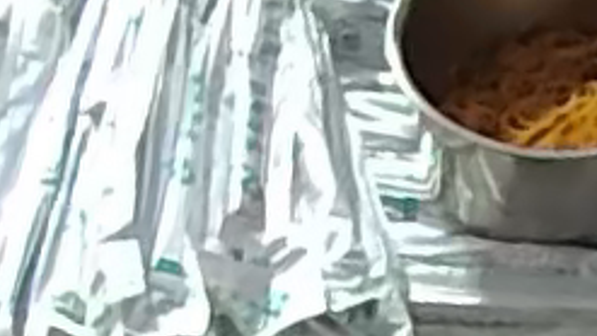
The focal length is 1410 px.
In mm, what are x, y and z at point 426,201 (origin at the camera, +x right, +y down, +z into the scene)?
(57, 15, 627)

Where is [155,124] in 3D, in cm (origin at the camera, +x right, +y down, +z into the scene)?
(-6.1, -1.9, 60.5)

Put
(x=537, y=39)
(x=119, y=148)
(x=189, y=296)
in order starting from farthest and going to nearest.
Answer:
1. (x=537, y=39)
2. (x=119, y=148)
3. (x=189, y=296)

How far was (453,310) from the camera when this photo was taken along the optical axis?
0.585 m

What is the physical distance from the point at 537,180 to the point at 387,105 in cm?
9.0

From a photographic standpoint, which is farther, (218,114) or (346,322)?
(218,114)

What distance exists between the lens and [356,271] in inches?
21.43

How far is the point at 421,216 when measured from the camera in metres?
0.622

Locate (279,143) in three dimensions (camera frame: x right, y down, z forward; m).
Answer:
(-0.008, -0.010, 0.590)

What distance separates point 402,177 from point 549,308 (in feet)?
0.307

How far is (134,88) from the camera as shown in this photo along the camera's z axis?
1.998 feet

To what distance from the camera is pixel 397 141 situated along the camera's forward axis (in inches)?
25.83

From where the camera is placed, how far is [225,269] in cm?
53.6

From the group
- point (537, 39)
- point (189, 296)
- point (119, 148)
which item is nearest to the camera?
point (189, 296)

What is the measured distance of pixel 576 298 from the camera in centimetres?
58.2

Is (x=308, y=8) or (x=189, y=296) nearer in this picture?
(x=189, y=296)

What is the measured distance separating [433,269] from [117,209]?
135mm

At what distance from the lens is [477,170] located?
0.622 metres

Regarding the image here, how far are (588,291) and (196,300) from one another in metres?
0.165

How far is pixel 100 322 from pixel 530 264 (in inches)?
7.10

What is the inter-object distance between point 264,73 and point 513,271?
13.5cm

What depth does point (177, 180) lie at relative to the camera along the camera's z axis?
1.900ft

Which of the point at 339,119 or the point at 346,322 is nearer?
the point at 346,322
